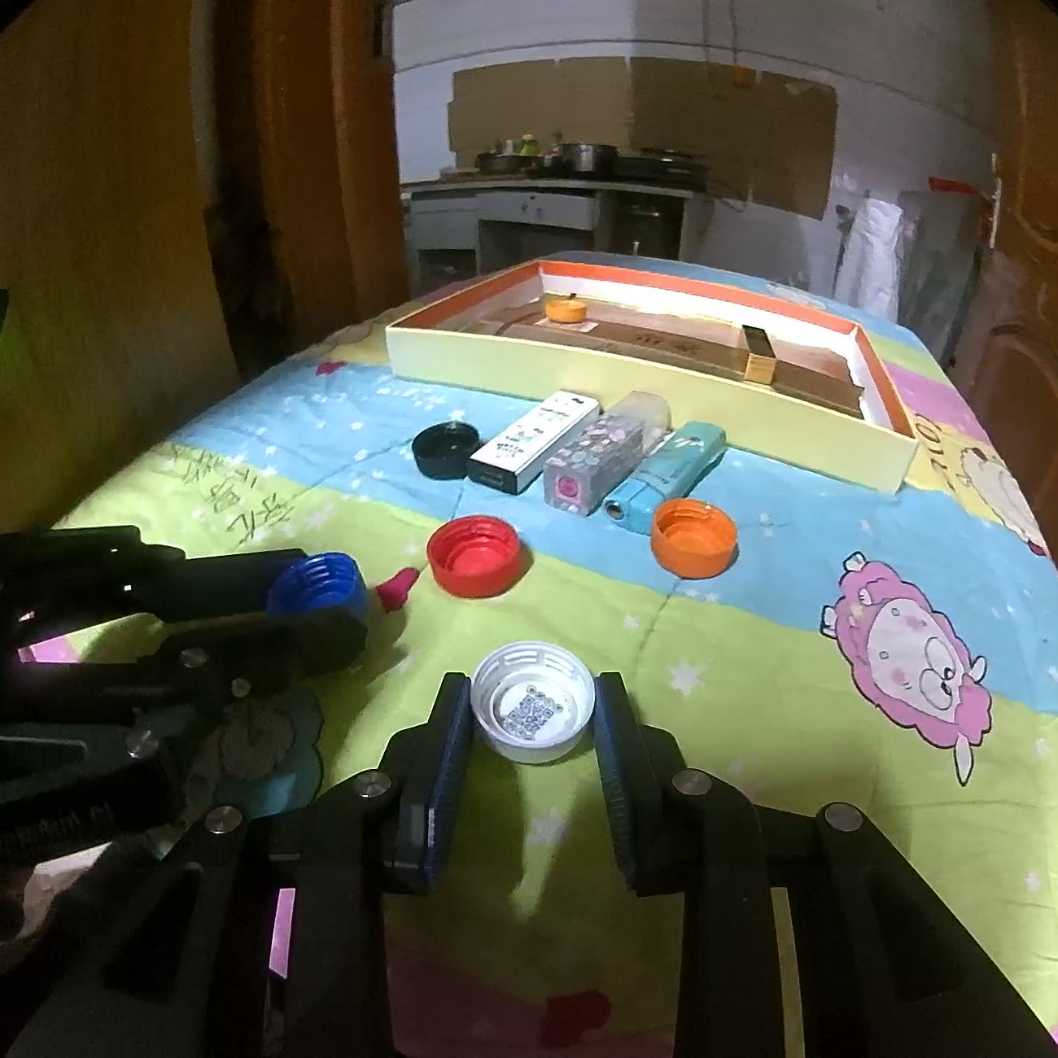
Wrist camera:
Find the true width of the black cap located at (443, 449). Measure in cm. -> approximately 2.9 centimeters
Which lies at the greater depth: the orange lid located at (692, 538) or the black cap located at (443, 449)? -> the black cap
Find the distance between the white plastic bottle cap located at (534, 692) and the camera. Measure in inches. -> approximately 4.8 inches
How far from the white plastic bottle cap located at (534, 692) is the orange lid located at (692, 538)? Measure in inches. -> approximately 3.4 inches
